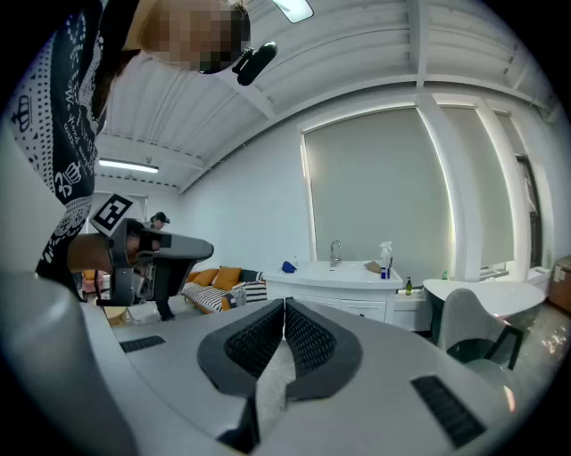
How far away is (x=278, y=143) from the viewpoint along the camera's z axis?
1668mm

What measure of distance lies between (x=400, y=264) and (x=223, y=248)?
2571 millimetres

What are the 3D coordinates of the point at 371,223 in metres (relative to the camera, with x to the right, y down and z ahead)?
(0.891, -0.101, 1.254)

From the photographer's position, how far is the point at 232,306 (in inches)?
45.87

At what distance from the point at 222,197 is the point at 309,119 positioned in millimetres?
1916

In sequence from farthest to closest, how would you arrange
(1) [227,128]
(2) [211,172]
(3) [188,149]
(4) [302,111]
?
(2) [211,172]
(3) [188,149]
(1) [227,128]
(4) [302,111]

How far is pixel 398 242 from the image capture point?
111.7cm

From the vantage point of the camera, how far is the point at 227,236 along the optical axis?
2189 mm

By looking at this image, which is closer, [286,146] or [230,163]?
[286,146]

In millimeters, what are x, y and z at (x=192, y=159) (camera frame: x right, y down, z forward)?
(-1975, -1536, 2258)

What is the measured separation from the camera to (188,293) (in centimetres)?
169.0

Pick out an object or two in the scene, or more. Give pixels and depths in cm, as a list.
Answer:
- spray bottle (385, 259): 70.7 cm

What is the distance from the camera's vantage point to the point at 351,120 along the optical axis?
129.0 centimetres

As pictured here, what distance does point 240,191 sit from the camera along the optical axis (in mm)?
2043

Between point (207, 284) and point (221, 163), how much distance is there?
91.42 inches

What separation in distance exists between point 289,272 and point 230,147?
2.30 m

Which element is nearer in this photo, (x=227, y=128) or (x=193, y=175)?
(x=227, y=128)

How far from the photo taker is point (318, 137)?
152.7cm
